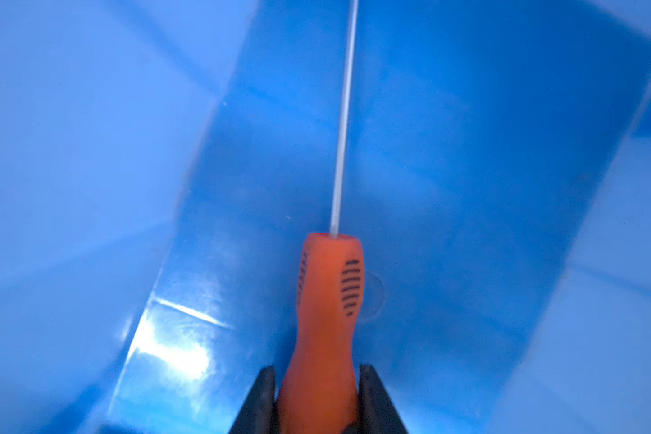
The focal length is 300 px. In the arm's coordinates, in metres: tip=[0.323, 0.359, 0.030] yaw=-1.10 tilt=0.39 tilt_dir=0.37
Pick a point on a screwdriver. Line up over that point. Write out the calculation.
Screwdriver: pixel (316, 405)
Where the gripper would land: (314, 383)
Error right in the image ≈ 0.001 m
Error up in the image ≈ 0.008 m (as if seen from straight overhead; perspective puts the point's pixel below the landing spot)
Image right, in the arm's axes = (cos(yaw), sin(yaw)) = (cos(-1.10), sin(-1.10)) = (0.454, -0.891)
Image up, in the arm's axes = (-sin(yaw), cos(yaw)) = (0.891, 0.454)
Move = error right × image right + error up × image up = 0.001 × (0.454, -0.891) + 0.008 × (0.891, 0.454) = (0.008, 0.003) m
New position = tip + move = (0.323, 0.359) + (0.008, 0.003) = (0.331, 0.362) m
Length of the move = √(0.008² + 0.003²) = 0.009 m
Lined up before moving (within 0.02 m)? 0.009 < 0.02, so yes
